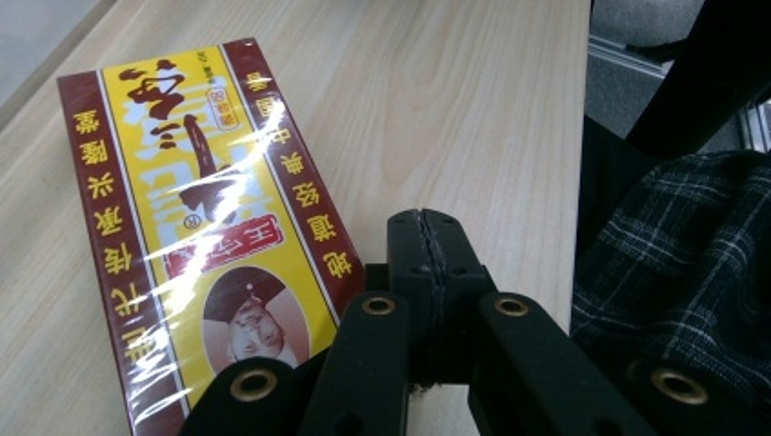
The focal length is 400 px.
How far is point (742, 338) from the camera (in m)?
0.173
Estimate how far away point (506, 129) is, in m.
0.160
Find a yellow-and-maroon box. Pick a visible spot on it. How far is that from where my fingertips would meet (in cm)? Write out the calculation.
Where the fingertips would meet: at (419, 244), depth ≈ 11.4 cm
Yellow-and-maroon box: at (231, 271), depth ≈ 9.6 cm
Forward = object depth - fingertip depth = 9.6 - 11.4 = -1.8 cm
Right of the fingertips ≈ -4.7 cm
Down from the fingertips ≈ 0.6 cm
Distance = sqrt(forward^2 + right^2 + down^2) = sqrt((-1.8)^2 + (-4.7)^2 + 0.6^2) = 5.1 cm
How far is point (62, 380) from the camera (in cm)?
10.2
